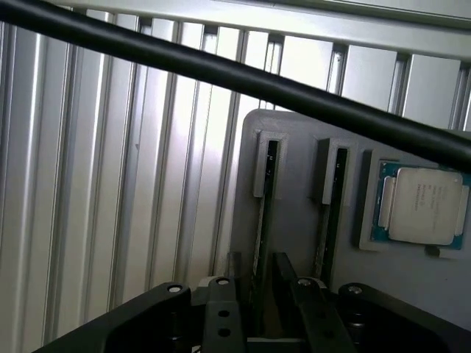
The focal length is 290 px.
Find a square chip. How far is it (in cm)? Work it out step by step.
Pixel: (421, 201)
Endpoints: (376, 200), (465, 212)
Size in the image = sqrt((465 - 376)^2 + (212 - 200)^2) = 90 px
Real size ≈ 5.1 cm
Depth = focal length * real size / size in the image = 290 * 5.1 / 90 = 16.4 cm
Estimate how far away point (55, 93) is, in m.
0.18
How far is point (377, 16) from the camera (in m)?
0.17
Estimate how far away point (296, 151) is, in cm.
17.2
